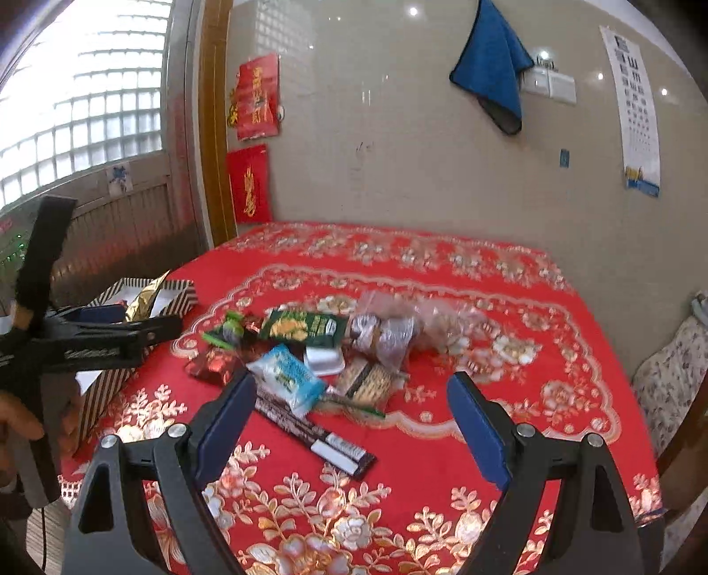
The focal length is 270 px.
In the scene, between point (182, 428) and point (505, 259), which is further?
point (505, 259)

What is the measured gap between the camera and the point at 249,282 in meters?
0.459

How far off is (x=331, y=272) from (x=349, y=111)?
1.550 feet

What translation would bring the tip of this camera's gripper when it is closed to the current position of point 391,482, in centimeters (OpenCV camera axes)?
(3.0, 10.4, 4.3)

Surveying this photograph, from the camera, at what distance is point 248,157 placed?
0.748 meters

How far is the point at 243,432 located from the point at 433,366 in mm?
205

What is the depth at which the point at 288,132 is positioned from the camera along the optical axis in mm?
681

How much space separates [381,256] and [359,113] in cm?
41.2

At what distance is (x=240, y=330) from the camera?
0.299 metres

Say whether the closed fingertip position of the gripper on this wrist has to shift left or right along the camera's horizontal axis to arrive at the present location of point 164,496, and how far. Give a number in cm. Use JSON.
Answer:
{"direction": "left", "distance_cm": 4.6}

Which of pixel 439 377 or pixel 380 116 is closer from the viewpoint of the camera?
pixel 439 377

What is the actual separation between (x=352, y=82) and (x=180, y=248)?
28.09 inches

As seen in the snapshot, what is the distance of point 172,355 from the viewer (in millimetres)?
291

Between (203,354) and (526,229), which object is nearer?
(203,354)

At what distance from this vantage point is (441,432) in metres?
0.209

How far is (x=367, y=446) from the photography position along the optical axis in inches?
7.98

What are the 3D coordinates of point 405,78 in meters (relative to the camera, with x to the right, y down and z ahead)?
(0.138, -0.561, 0.518)

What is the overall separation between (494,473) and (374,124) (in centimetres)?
74.5

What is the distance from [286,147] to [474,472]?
0.846m

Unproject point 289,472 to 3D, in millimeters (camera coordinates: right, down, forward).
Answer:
(-49, 138, 181)

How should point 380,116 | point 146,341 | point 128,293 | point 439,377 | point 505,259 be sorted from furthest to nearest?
point 380,116, point 505,259, point 128,293, point 439,377, point 146,341

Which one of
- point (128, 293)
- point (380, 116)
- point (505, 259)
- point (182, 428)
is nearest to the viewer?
point (182, 428)

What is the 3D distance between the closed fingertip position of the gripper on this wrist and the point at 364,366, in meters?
0.129

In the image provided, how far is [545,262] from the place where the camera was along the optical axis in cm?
52.6

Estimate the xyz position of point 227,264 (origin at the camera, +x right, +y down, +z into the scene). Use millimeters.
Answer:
(-262, -72, 534)

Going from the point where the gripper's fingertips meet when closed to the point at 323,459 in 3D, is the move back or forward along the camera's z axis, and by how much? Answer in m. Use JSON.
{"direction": "forward", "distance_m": 0.063}

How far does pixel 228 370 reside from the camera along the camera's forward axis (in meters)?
0.248
